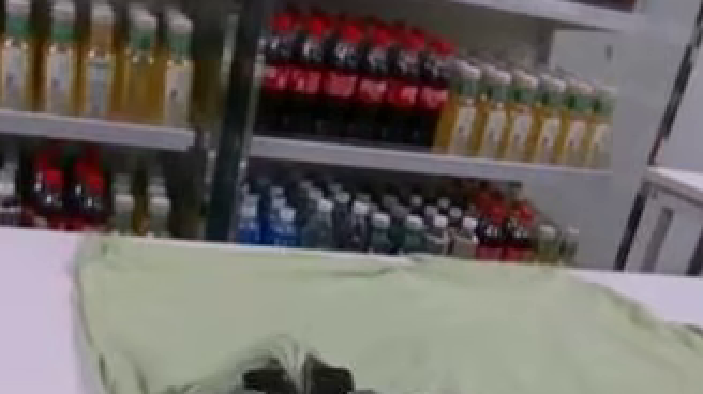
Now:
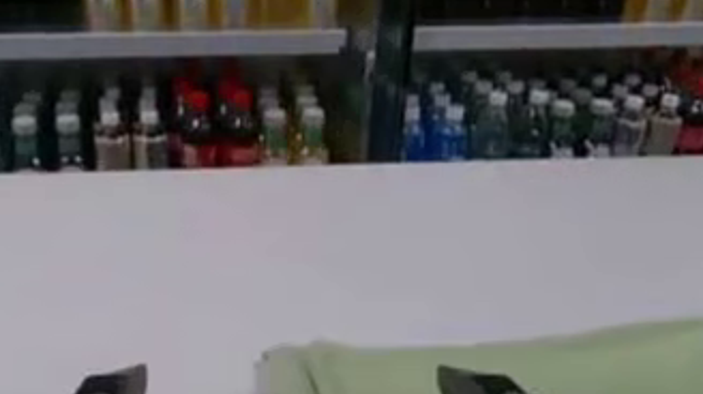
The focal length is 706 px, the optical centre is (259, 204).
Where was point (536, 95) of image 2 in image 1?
[358, 206]
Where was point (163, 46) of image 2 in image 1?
[27, 125]
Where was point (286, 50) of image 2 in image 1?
[139, 142]
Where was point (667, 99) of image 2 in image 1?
[467, 222]
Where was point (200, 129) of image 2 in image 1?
[53, 205]
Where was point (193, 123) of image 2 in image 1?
[48, 198]
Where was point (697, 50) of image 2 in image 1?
[496, 184]
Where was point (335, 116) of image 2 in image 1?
[180, 207]
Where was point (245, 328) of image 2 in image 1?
[20, 342]
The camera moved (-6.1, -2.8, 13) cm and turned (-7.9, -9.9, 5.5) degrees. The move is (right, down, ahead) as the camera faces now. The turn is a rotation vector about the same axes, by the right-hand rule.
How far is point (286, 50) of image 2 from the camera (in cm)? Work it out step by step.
In image 1: (139, 142)
Lens distortion: small
Corrected for the turn = (139, 142) rotated by (7.9, 9.9, -5.5) degrees = (251, 50)
Shift in x = 251 - 286 = -35 px
Pixels from centre = 251 - 259 = -8 px
Depth = (focal length · move right - pixels from centre · move ahead) / shift = (706 · (-6.1) - (-8) · 13) / (-35) = (-4306.6 - (-104)) / (-35) = -4202.6 / (-35) = 120.1 cm
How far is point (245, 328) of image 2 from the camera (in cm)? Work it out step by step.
In image 1: (20, 342)
Lens distortion: small
Corrected for the turn = (20, 342) rotated by (7.9, 9.9, -5.5) degrees = (162, 255)
Shift in x = 162 - 245 = -83 px
Pixels from centre = 162 - 259 = -97 px
Depth = (focal length · move right - pixels from centre · move ahead) / shift = (706 · (-6.1) - (-97) · 13) / (-83) = (-4306.6 - (-1261)) / (-83) = -3045.6 / (-83) = 36.7 cm
